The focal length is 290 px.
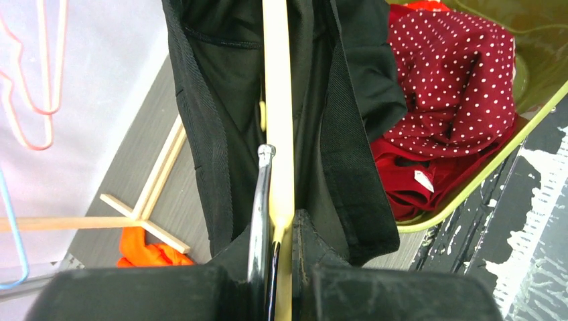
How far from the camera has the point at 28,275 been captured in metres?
0.683

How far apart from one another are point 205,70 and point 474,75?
293mm

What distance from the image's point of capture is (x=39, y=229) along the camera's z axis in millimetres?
450

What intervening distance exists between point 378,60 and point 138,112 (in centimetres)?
61.5

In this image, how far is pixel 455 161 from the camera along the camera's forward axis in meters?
0.392

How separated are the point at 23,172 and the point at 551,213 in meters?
0.955

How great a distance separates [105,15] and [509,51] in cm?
71.2

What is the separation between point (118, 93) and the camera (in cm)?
69.2

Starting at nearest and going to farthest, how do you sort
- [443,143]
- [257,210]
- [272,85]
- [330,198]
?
[257,210] → [272,85] → [330,198] → [443,143]

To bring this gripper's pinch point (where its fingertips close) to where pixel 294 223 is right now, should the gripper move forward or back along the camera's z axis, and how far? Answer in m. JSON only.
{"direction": "back", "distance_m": 0.039}

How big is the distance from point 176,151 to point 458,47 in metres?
0.568

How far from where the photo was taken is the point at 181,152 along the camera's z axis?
2.195ft

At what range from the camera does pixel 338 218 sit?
21.3cm

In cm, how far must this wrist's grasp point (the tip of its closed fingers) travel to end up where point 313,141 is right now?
5.3

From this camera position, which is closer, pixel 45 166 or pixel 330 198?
pixel 330 198

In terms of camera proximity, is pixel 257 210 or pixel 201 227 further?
pixel 201 227

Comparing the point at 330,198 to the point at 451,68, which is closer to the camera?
the point at 330,198

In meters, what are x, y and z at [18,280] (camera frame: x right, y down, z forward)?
(-0.614, 0.274, 0.664)

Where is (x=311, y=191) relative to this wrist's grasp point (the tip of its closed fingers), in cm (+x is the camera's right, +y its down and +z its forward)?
(2.1, 0.2, 4.6)

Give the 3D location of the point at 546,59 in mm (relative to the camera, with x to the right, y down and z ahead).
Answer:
(373, -147, 407)

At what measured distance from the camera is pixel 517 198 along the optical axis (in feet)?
1.491

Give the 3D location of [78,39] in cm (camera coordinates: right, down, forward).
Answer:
(-41.4, -24.7, 57.5)

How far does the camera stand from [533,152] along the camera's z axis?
1.506 feet

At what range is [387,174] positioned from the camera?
403 mm

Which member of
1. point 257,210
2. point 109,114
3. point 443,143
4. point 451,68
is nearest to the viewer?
point 257,210

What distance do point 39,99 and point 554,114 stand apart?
91.7 centimetres

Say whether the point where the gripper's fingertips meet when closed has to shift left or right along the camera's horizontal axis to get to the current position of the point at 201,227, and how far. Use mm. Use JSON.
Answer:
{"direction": "left", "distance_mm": 175}
